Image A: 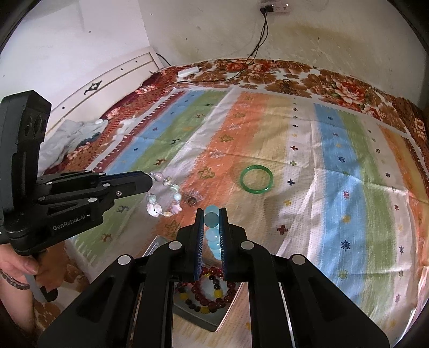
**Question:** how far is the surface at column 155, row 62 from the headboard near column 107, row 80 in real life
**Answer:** approx. 455 mm

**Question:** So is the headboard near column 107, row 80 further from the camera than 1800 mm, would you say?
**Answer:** no

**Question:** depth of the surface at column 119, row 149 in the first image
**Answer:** approx. 521 mm

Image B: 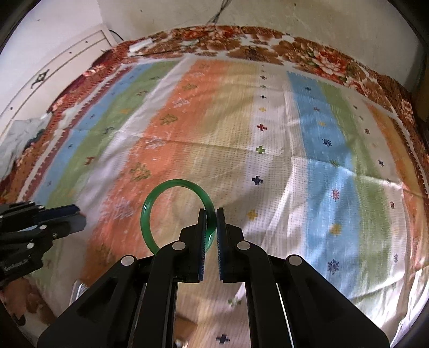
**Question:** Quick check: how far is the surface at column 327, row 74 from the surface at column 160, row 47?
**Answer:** approx. 780 mm

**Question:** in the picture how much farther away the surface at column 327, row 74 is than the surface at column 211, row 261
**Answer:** approx. 275 mm

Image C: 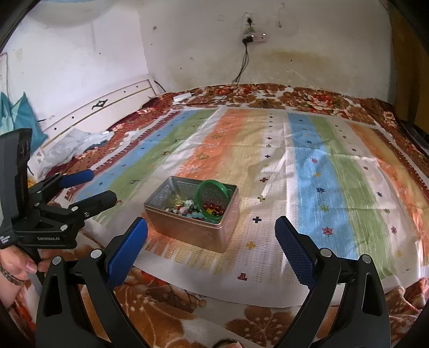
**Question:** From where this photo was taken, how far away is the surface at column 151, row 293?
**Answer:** approx. 192 mm

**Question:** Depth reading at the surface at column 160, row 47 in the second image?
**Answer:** approx. 608 mm

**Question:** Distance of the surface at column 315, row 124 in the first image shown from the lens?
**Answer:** approx. 453 mm

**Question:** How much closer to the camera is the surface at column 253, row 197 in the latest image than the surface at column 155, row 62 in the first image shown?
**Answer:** 713 mm

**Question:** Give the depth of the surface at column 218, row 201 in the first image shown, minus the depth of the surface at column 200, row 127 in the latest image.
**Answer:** -365 mm

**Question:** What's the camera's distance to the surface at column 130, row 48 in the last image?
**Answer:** approx. 993 mm

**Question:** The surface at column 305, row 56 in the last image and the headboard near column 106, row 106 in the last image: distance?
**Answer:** approx. 1443 mm

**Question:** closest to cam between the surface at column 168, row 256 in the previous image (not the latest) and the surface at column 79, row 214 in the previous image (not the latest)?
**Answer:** the surface at column 168, row 256 in the previous image (not the latest)

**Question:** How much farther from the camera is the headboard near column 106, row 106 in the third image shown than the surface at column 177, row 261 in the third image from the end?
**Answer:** 872 mm

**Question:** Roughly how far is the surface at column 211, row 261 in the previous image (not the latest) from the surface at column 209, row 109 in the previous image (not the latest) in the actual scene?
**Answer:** approx. 291 mm

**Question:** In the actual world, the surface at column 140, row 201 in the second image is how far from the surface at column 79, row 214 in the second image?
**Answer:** approx. 118 mm

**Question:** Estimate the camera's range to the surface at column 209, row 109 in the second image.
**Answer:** approx. 335 mm

